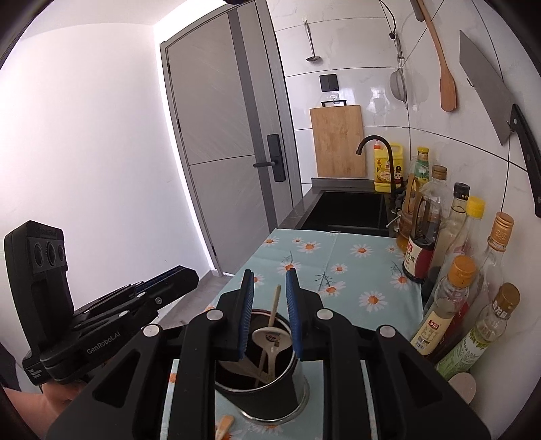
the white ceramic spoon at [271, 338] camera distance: 199 mm
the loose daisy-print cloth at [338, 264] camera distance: 501 mm
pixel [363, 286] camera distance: 414 mm
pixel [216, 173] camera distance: 1387 mm
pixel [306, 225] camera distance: 750 mm
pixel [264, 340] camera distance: 200 mm
